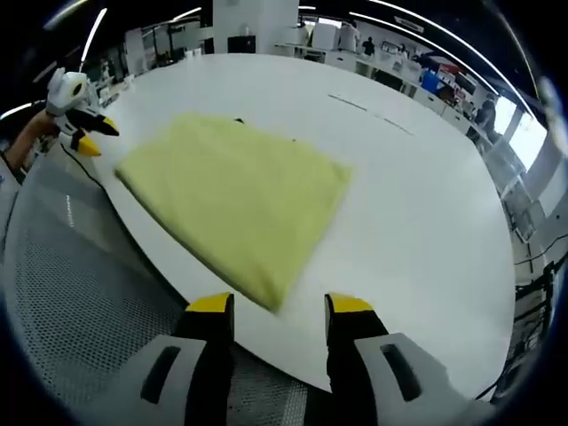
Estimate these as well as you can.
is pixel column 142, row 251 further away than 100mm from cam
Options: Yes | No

Yes

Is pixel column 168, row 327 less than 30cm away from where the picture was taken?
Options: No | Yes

Yes

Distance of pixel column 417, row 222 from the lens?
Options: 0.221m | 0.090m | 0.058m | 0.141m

0.221m

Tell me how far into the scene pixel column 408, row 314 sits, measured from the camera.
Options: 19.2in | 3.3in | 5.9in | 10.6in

5.9in

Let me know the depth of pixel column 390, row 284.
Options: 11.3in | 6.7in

6.7in

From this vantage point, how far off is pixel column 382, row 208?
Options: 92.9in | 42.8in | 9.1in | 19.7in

9.1in

